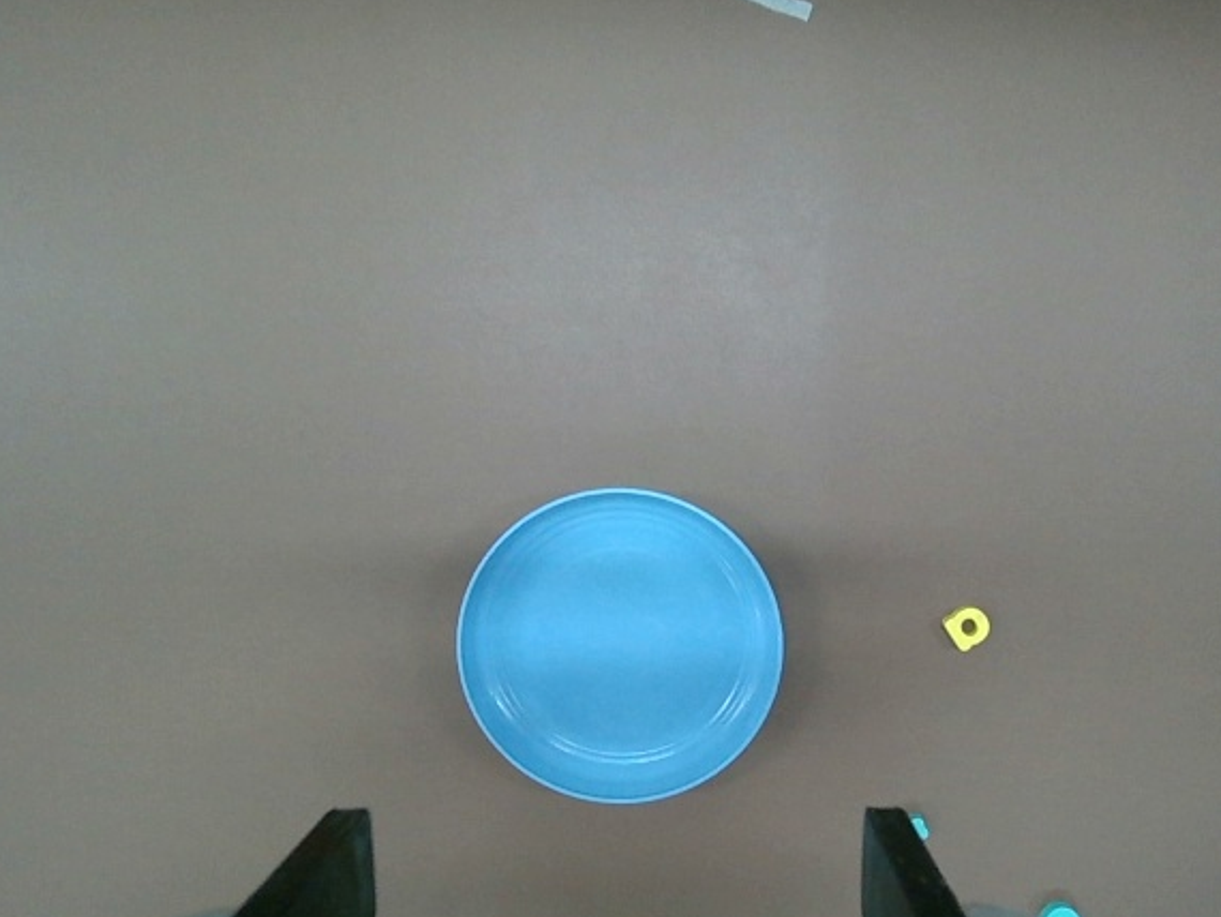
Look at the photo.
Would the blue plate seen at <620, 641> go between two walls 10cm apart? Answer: No
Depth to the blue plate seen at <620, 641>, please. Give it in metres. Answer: Close to 0.53m.
